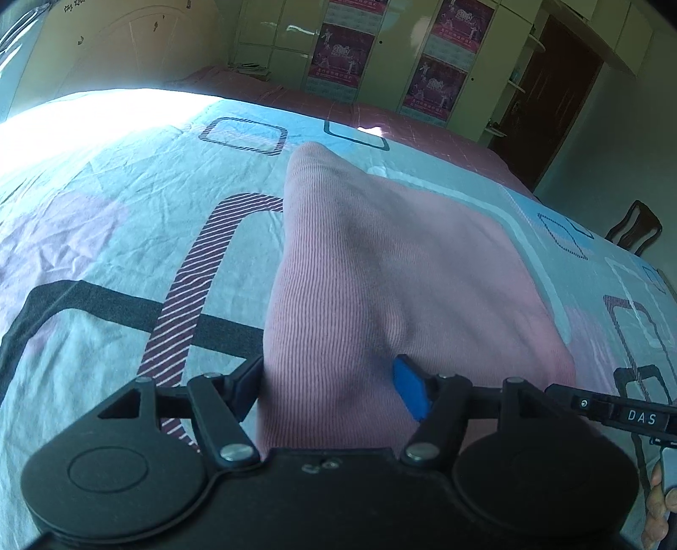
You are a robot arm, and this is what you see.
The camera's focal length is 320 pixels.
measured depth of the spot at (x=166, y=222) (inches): 9
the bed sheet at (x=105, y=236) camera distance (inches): 7
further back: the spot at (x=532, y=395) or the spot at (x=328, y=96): spot at (x=328, y=96)
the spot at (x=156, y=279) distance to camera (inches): 7
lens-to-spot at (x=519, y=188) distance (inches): 51
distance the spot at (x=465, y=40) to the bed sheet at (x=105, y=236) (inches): 101
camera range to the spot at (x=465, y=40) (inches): 64
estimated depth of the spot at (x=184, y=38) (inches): 40
